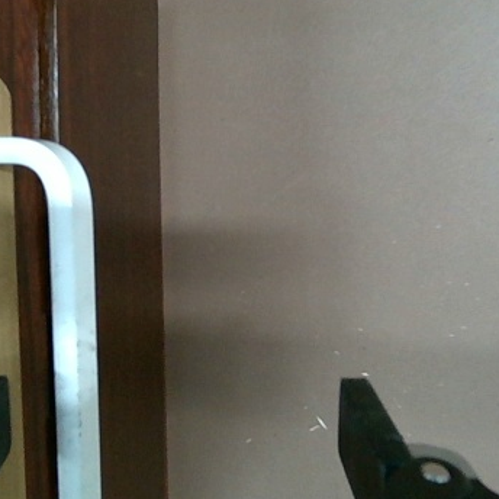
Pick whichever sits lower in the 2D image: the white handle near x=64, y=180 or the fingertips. The fingertips.
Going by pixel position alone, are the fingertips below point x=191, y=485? Nope.
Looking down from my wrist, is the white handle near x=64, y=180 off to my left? Yep.
